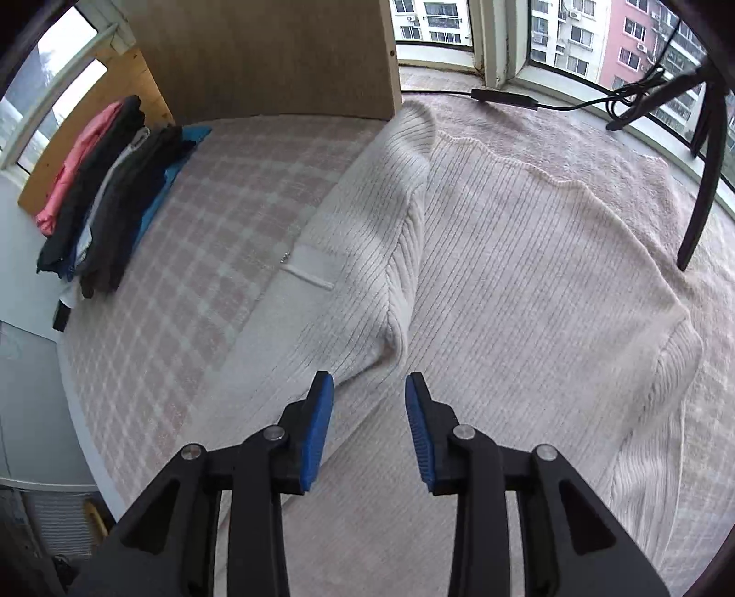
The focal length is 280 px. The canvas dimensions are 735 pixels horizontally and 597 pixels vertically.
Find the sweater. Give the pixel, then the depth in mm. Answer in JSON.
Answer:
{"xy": [528, 276], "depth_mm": 160}

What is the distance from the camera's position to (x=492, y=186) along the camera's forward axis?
0.186 m

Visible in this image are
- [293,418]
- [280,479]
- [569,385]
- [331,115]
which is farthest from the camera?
[331,115]

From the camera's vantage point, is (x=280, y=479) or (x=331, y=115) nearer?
(x=280, y=479)

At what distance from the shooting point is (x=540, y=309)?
153 mm

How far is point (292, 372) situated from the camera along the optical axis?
15.7cm

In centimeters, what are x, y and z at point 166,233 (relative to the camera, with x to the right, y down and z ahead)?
(-24.9, -9.1, 27.4)

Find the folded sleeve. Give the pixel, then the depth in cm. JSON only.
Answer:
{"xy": [399, 220], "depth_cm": 16.4}

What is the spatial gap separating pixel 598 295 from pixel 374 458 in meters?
0.179

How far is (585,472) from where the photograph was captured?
11.3cm

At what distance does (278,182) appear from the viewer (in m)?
0.242

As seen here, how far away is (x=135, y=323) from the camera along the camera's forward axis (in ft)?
0.801

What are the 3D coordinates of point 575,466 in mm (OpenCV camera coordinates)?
(125, 96, 117)

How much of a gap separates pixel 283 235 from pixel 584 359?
23.6 cm

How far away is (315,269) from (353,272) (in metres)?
0.024

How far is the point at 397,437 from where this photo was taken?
152 millimetres

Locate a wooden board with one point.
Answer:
[276,54]

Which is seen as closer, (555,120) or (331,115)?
(555,120)

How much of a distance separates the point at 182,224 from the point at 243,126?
164mm

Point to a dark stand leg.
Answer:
(703, 184)

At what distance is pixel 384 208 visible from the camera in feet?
0.548
